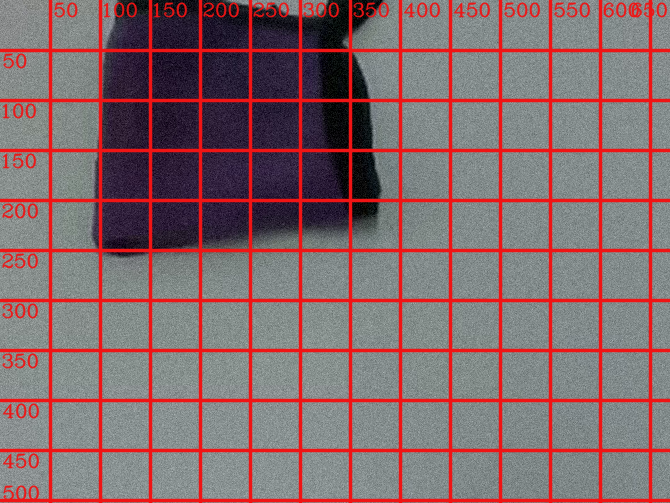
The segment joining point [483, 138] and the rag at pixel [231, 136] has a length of 3.9in.
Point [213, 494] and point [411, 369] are 3.3in apart.
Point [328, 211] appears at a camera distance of 22.3in.
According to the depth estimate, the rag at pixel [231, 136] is 22.6in from the camera.
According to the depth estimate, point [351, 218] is 22.3in from the camera.
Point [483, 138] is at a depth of 23.3in.
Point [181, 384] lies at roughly 21.0in from the camera.
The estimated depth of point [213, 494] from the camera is 20.1in.
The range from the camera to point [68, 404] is 20.8in.
